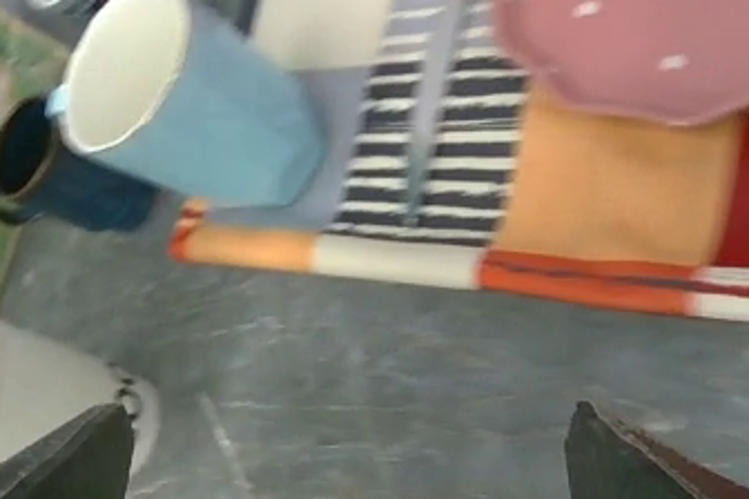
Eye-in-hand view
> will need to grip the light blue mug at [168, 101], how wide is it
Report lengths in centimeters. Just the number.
7.6
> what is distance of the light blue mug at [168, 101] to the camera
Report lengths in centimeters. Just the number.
36.2
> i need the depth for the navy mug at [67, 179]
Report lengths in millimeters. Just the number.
480
